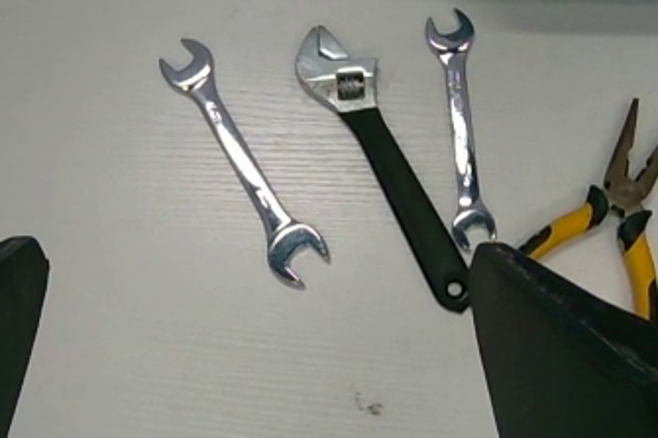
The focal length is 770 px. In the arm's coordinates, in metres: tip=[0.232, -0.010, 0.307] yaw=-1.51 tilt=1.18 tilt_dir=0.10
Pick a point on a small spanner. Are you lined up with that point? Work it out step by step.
Small spanner: at (242, 158)
Spot straight below the gripper: (321, 350)
Gap right in the image ≈ -0.047 m
Gap up in the image ≈ 0.114 m
Image right, in the arm's axes = (cos(yaw), sin(yaw)) = (cos(-1.51), sin(-1.51)) = (0.061, -0.998)
Image up, in the arm's axes = (-sin(yaw), cos(yaw)) = (0.998, 0.061)
Move = gap right × image right + gap up × image up = -0.047 × (0.061, -0.998) + 0.114 × (0.998, 0.061) = (0.111, 0.054) m
New position = tip + move = (0.232, -0.010) + (0.111, 0.054) = (0.343, 0.044) m
Distance to move = √(0.111² + 0.054²) = 0.123 m
Lined up (within 0.02 m)? 0.123 ≥ 0.02, so no
